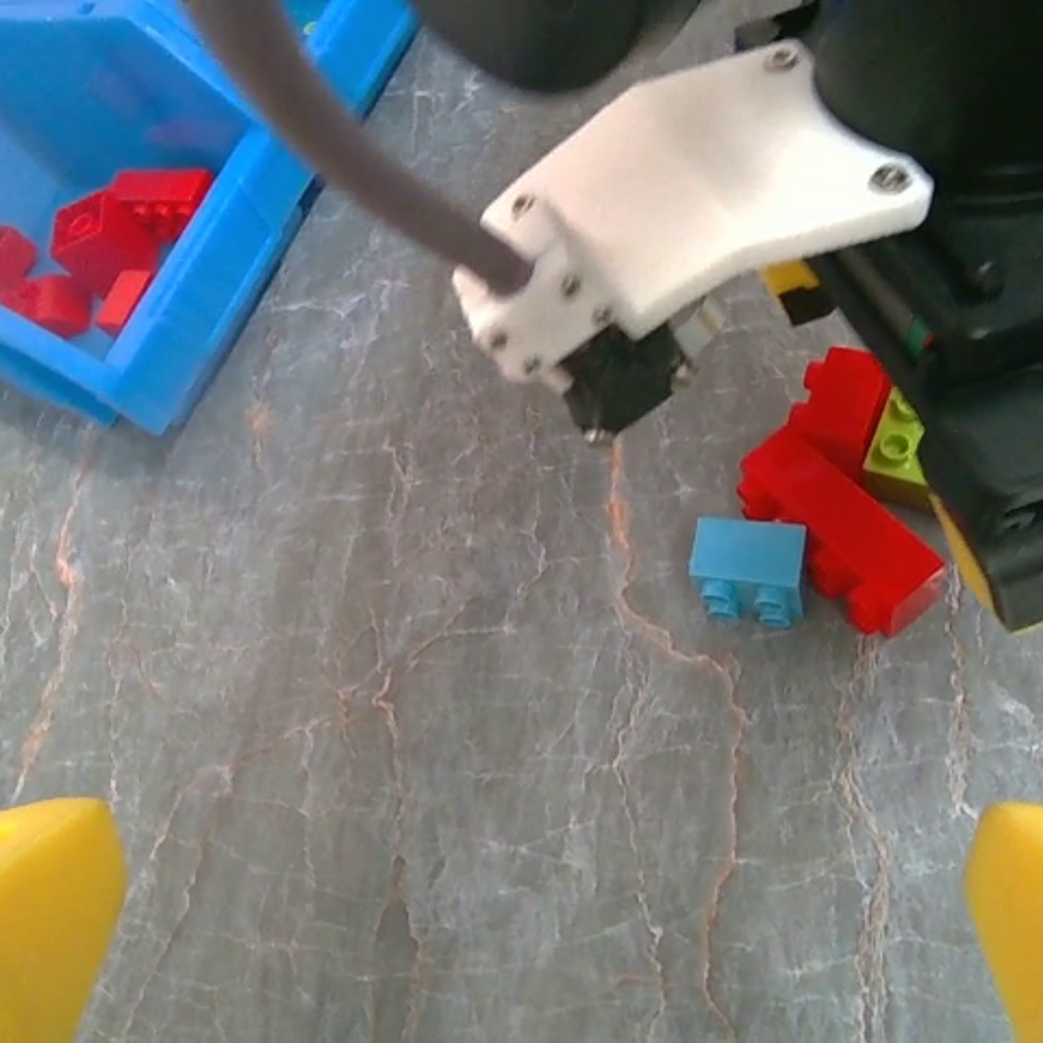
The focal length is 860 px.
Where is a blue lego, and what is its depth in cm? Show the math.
Location: (746, 563)
Edge pixels: (689, 567), (799, 577)
Apparent size = √((799 − 689)² + (577 − 567)²) = 110 px
Physical size ≈ 3.2 cm
Depth = focal length × physical size ÷ apparent size = 860 × 3.2 ÷ 110 = 25.0 cm
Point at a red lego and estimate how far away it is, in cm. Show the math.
Location: (868, 559)
Edge pixels: (808, 562), (869, 498)
Apparent size = √((869 − 808)² + (562 − 498)²) = 88 px
Physical size ≈ 2.5 cm
Depth = focal length × physical size ÷ apparent size = 860 × 2.5 ÷ 88 = 24.4 cm
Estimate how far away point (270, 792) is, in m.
0.308
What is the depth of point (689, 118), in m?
0.154
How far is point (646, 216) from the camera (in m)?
0.147
